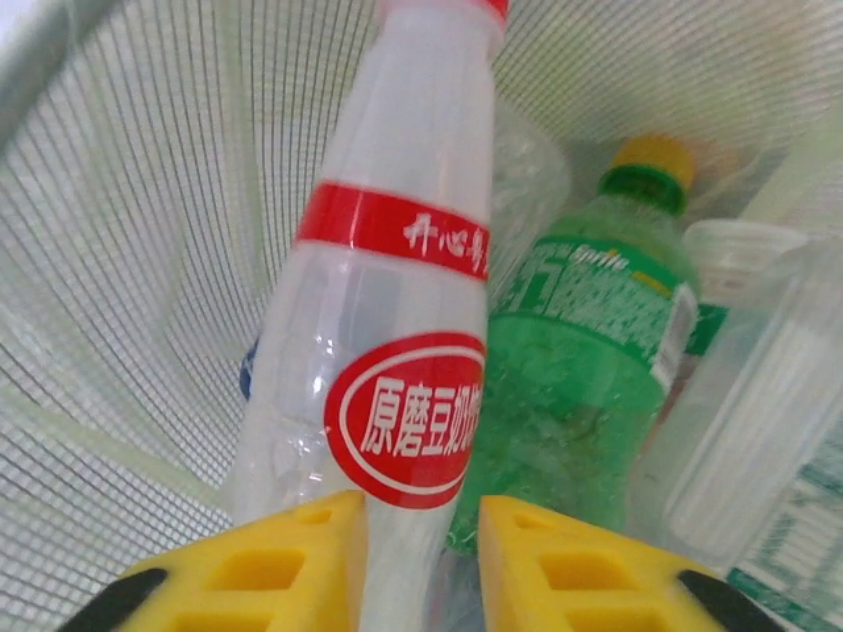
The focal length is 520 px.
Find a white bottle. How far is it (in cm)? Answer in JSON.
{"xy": [366, 381], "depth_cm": 9.5}
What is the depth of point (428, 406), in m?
0.099
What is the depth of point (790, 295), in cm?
12.7
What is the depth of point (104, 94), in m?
0.116
